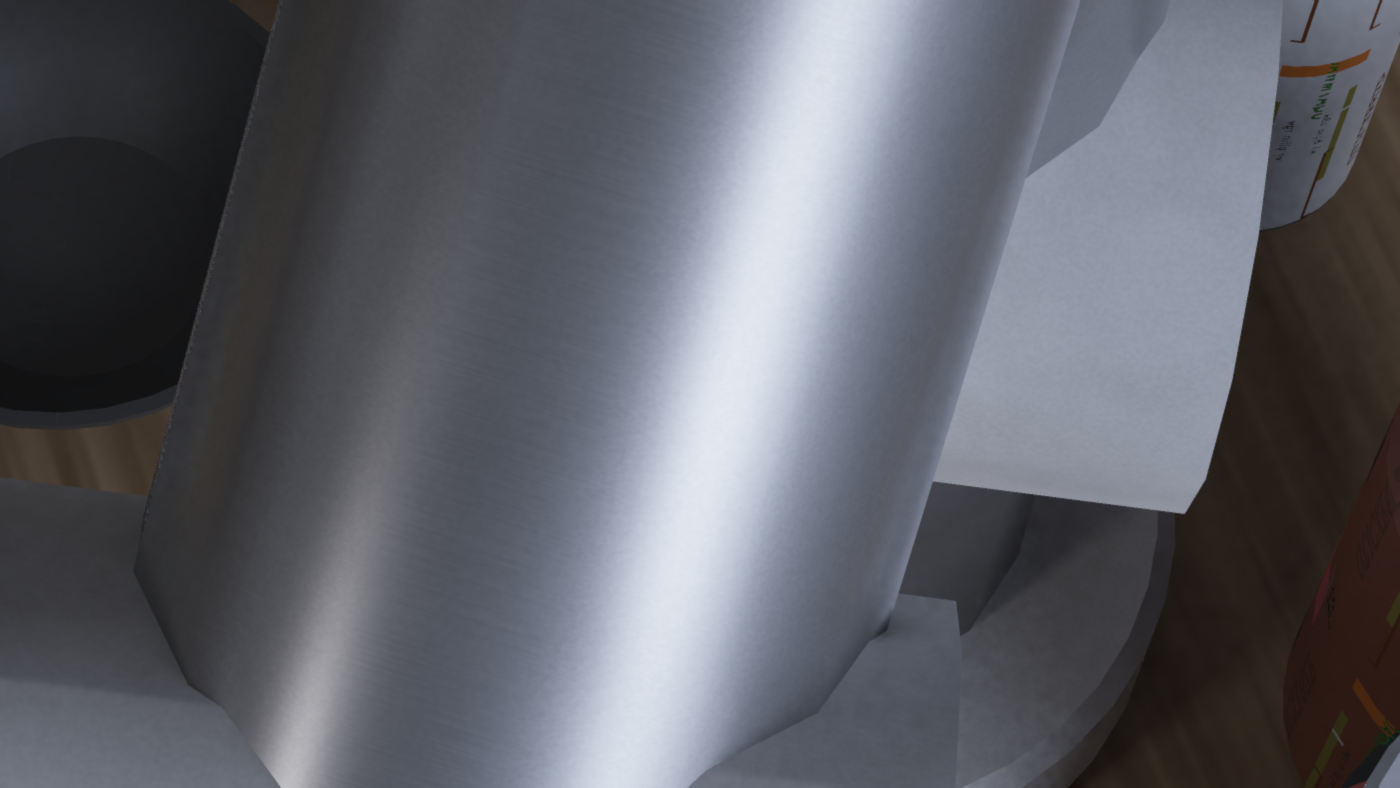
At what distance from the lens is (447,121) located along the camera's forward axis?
42.3 cm

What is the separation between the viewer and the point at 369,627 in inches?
17.02

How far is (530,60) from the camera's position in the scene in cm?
41.9

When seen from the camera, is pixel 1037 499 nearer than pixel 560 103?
No

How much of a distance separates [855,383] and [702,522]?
0.022 m

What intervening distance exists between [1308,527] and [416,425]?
45.2 centimetres

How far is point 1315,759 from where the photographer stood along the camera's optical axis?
80.9 centimetres

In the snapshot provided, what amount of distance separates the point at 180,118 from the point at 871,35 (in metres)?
0.467

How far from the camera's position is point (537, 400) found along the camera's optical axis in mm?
425

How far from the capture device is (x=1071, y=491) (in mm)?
687

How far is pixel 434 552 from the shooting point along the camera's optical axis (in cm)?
43.0

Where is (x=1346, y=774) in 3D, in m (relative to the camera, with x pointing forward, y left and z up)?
(0.797, -0.122, -0.072)

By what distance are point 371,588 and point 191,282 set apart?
1.431ft

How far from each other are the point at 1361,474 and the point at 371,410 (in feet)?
1.510

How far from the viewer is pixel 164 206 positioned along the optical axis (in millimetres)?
868

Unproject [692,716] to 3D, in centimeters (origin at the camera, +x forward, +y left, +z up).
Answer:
(43.8, 0.1, -3.3)

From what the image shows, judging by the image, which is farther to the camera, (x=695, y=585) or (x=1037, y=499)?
(x=1037, y=499)

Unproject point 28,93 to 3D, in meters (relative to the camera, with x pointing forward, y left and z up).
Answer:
(0.871, 0.138, 0.062)

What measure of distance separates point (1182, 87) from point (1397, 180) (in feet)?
0.854

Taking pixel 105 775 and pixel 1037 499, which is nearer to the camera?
pixel 105 775

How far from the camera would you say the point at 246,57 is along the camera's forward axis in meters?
0.858
